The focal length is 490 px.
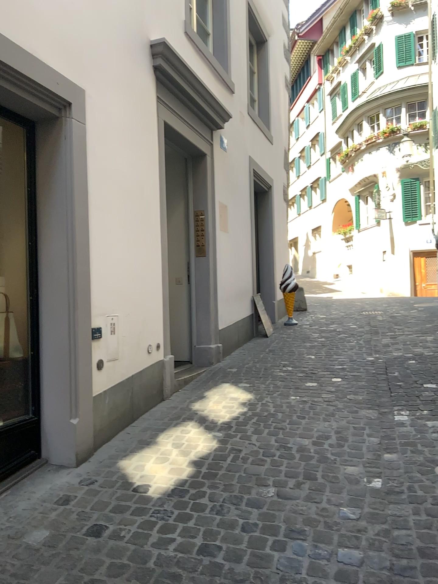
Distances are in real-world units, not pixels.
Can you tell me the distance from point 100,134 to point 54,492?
2.21m

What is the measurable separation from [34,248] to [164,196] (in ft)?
5.13

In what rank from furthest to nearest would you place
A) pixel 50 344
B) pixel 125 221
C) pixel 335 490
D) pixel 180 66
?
pixel 180 66
pixel 125 221
pixel 50 344
pixel 335 490

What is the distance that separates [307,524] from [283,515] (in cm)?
13

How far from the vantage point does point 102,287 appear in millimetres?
3211

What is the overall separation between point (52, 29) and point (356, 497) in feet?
9.89

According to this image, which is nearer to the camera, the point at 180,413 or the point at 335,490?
the point at 335,490

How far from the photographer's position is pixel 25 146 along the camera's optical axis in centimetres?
317

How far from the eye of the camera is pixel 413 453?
9.20ft

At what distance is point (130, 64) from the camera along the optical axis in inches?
145

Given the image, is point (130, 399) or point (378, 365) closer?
point (130, 399)

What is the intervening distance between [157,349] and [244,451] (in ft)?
4.64

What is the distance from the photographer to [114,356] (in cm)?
334

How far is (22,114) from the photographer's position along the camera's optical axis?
3.00m

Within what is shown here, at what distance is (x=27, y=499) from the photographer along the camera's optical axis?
247 cm

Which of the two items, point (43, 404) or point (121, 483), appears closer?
point (121, 483)

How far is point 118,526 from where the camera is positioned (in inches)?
86.4

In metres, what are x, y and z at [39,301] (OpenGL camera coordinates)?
(-1.10, -0.07, -2.95)

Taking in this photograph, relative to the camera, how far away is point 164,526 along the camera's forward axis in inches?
85.8

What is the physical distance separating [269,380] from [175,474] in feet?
6.28

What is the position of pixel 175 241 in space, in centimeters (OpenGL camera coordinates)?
(-45, 49, -493)

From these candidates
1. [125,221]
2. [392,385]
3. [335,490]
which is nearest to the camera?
[335,490]

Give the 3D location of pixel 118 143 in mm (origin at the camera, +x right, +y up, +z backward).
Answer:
(-723, 1046, -3477)
